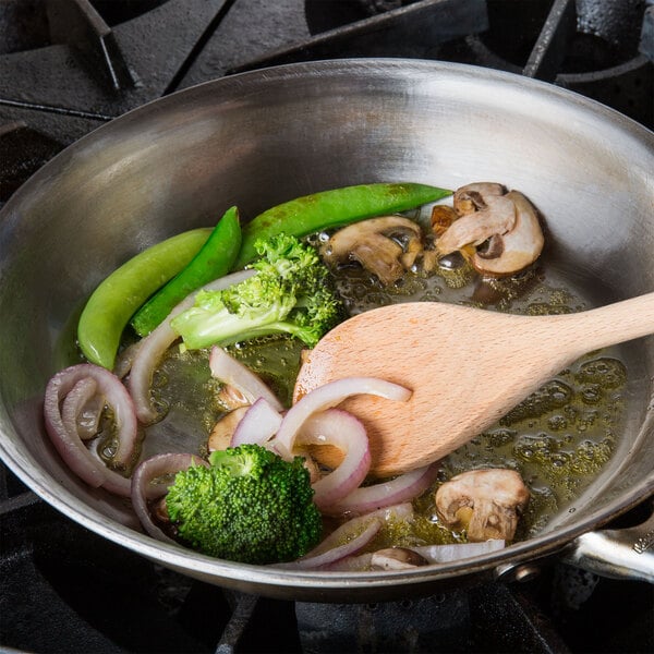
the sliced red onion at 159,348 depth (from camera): 455 millimeters.
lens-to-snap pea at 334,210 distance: 490 millimeters.
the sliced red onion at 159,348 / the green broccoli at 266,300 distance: 40 millimeters.
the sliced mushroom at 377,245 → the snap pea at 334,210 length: 25 millimeters.
